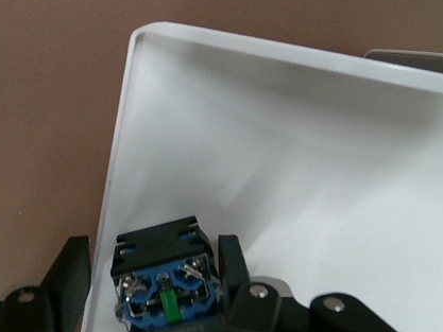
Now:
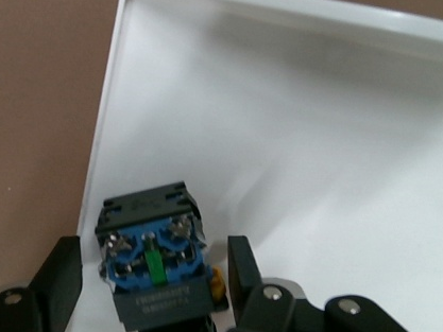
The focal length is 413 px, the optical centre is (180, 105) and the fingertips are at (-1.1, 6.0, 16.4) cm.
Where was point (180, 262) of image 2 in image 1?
[194, 301]
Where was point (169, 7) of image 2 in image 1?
[175, 48]
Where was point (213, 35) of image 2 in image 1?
[215, 73]
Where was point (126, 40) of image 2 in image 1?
[136, 80]
